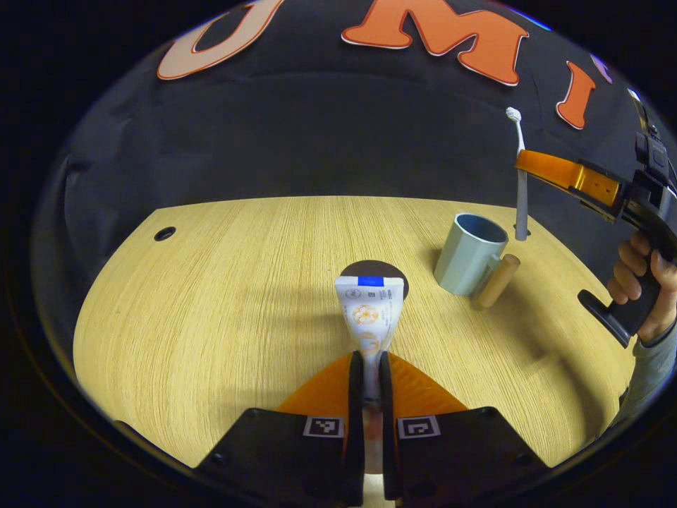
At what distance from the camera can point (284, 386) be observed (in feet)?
0.729

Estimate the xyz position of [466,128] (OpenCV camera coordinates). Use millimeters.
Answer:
(291, -350, 396)

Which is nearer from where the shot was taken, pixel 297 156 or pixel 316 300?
pixel 316 300

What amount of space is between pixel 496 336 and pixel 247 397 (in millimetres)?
365

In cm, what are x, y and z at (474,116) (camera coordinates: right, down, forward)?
(30.6, -38.1, 36.6)

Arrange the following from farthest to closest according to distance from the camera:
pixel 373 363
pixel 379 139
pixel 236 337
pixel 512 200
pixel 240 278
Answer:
pixel 512 200 → pixel 379 139 → pixel 240 278 → pixel 236 337 → pixel 373 363

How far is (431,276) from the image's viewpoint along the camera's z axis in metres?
0.370

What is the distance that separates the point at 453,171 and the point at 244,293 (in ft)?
1.861

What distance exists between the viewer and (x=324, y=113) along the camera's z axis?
387 millimetres

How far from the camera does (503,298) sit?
319mm

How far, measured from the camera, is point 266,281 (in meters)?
0.359

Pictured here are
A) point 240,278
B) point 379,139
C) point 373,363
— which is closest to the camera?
point 373,363

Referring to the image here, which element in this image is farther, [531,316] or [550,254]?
[550,254]

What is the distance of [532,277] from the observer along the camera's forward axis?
35.8cm

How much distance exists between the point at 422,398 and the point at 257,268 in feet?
1.163

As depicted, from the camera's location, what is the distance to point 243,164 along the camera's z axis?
1.543 feet

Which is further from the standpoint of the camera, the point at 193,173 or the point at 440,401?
the point at 193,173

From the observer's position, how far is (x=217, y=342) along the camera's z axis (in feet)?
0.867

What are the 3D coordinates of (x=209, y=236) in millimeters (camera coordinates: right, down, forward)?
(-293, -47, 451)

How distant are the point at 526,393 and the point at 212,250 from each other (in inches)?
24.53

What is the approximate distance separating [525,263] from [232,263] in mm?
630

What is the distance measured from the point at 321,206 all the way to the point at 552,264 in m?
0.638

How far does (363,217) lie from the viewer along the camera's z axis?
50.7 centimetres
